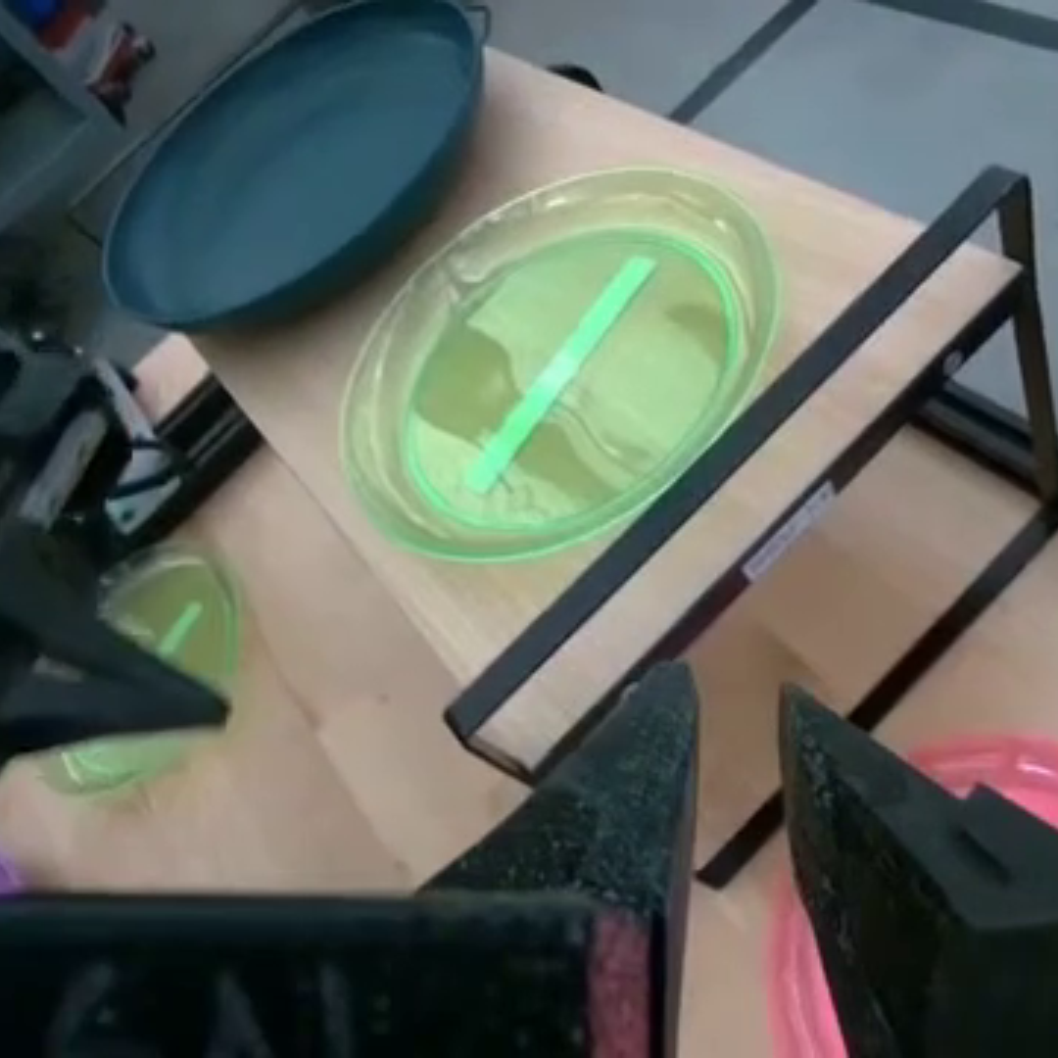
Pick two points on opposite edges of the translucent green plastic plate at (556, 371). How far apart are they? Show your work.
True size ~ 16.3 cm
Opposite edges: (371, 518), (746, 210)
Size in the image = sqrt((746 - 371)**2 + (518 - 210)**2) = 485 px
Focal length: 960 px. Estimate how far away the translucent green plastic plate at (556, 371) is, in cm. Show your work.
Distance = focal length * true size / size in the image = 960 * 16.3 / 485 = 32.3 cm
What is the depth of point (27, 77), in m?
2.563
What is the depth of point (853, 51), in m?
1.923
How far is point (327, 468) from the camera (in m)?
0.343
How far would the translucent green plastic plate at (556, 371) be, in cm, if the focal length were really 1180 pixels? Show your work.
Distance = focal length * true size / size in the image = 1180 * 16.3 / 485 = 39.7 cm
